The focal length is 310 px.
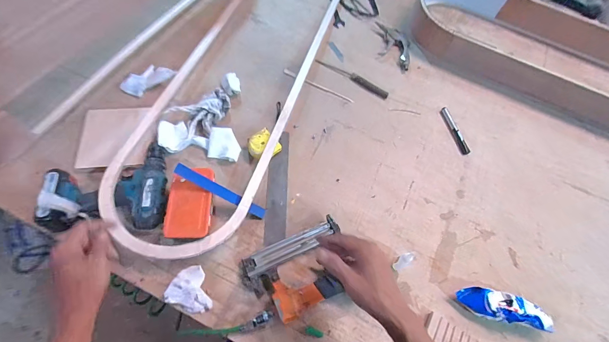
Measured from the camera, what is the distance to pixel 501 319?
58.9 centimetres

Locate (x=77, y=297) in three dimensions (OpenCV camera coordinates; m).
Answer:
(-0.283, 0.158, 0.383)

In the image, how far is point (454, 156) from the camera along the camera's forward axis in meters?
0.768

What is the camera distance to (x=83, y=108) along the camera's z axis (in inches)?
28.32

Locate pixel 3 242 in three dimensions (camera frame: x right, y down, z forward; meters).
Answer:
(-1.223, 0.290, 1.251)

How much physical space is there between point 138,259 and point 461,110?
33.76 inches

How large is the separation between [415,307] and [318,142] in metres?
0.416

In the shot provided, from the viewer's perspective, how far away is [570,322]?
0.615 meters

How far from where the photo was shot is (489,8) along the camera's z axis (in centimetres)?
99.6

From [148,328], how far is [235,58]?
41.94 inches

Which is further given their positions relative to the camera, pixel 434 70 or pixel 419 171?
pixel 434 70

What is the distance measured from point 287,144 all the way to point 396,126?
28.9cm

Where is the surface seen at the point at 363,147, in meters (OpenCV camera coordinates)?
(0.146, -0.057, 0.761)

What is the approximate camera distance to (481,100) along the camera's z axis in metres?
0.838

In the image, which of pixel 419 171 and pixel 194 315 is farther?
pixel 419 171

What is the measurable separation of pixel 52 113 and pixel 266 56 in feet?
1.736

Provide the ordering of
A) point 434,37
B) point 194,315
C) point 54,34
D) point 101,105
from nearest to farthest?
point 194,315 → point 54,34 → point 101,105 → point 434,37

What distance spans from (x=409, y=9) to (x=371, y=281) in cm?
82.9

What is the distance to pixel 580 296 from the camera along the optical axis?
0.650 metres

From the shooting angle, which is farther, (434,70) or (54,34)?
(434,70)

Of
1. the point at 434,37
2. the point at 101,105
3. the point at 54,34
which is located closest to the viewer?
the point at 54,34

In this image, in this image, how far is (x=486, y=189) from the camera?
2.353 feet

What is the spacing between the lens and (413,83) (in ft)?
2.826
